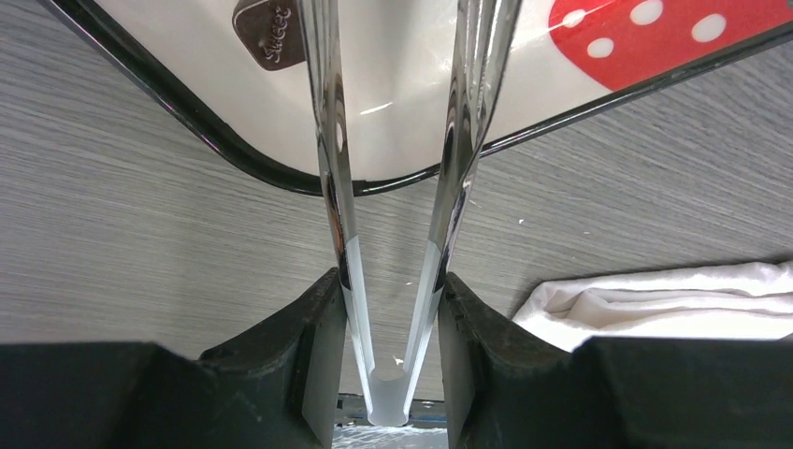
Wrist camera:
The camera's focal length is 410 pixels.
Is the white cloth @ [709, 301] located on the left relative to the gripper in this image? Reply YES or NO. -> NO.
Quick check: fingertips to the white cloth @ [709, 301], along the approach axis, how far? (Unit: millimetres) -> 34 mm.
